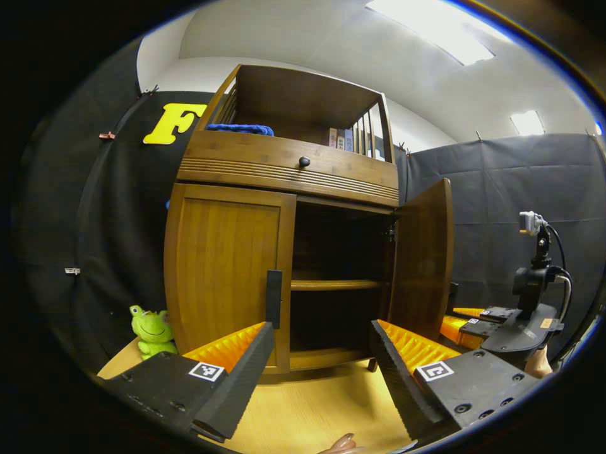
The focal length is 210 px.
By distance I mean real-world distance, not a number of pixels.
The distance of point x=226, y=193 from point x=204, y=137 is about 7.4 inches.
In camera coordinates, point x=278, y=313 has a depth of 15.5 inches.
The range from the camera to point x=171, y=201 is 14.5 inches.
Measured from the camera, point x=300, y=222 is 32.1 inches away.
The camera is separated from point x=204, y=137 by 16.2 inches.
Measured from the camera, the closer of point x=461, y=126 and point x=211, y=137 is point x=211, y=137.
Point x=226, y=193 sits 16.0 inches from the camera.
